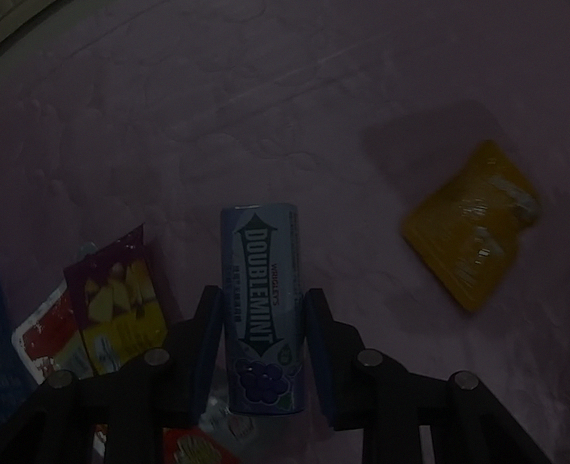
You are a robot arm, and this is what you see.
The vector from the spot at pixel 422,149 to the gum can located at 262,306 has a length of 123 millimetres.
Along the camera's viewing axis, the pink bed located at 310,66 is 179 millimetres out.
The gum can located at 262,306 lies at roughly 106 millimetres from the camera.
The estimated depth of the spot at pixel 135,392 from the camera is 59 millimetres.
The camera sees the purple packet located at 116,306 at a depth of 127 millimetres.
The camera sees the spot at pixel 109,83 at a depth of 181 millimetres.
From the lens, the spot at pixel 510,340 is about 137 millimetres away.
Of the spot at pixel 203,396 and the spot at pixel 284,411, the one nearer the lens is the spot at pixel 203,396.
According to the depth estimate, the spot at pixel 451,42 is 186 millimetres from the camera.
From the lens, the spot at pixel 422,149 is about 164 millimetres away.
